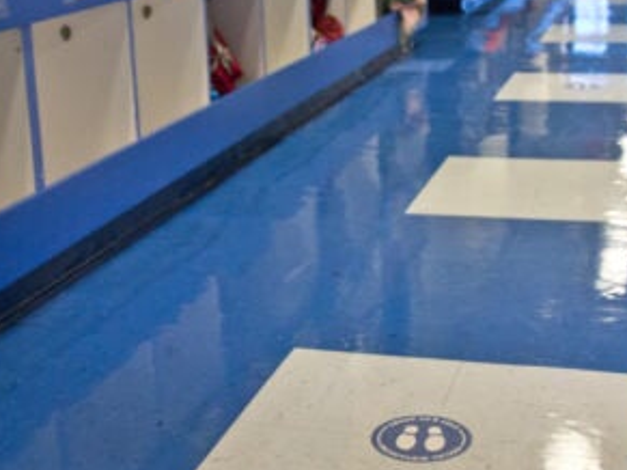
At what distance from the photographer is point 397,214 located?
325 cm

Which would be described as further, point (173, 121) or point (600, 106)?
point (600, 106)

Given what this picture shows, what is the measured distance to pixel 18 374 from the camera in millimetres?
2326

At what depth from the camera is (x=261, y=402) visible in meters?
2.14

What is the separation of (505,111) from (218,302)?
2.23 metres

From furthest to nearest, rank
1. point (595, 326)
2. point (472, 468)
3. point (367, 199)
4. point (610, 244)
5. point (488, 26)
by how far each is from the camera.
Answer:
point (488, 26)
point (367, 199)
point (610, 244)
point (595, 326)
point (472, 468)

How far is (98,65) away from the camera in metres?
3.20

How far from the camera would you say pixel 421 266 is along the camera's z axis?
2.81 metres

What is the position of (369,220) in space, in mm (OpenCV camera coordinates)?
(157, -41, 3206)

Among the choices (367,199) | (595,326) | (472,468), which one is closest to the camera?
(472,468)

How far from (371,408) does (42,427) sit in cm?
60

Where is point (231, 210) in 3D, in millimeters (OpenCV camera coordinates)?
(-244, -75, 3399)

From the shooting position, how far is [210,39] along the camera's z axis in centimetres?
424

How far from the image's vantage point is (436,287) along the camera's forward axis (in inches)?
105

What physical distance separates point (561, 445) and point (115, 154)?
159 cm

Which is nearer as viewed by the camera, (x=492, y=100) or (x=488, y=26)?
(x=492, y=100)

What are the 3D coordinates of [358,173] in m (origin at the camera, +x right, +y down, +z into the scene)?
(0.15, -0.20, 3.74)

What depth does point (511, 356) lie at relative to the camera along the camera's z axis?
2266mm

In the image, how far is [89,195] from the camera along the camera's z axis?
2.92m

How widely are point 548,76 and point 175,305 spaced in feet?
10.1

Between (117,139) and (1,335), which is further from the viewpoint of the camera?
(117,139)

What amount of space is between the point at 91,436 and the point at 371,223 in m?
1.32

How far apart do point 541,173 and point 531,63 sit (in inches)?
85.3
